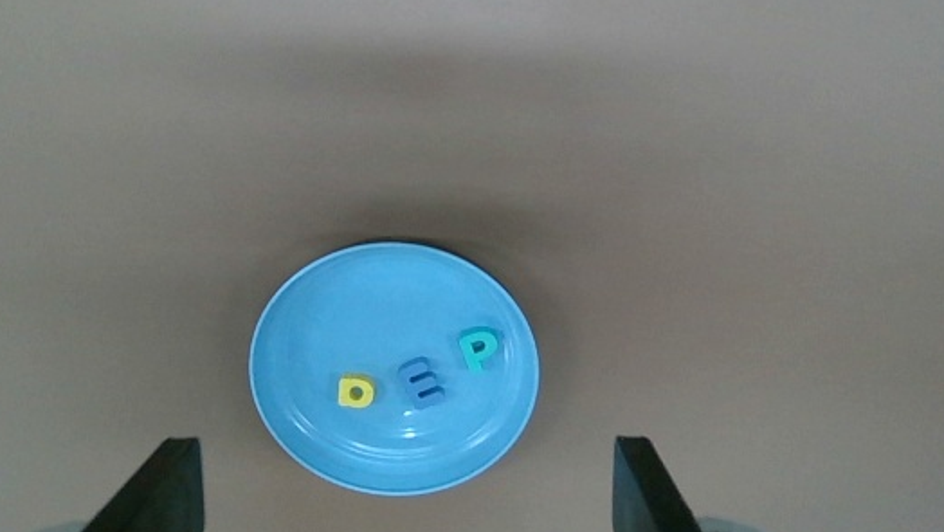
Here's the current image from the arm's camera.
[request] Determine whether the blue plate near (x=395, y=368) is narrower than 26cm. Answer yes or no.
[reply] yes
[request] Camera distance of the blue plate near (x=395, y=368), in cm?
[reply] It's 49.9cm away.
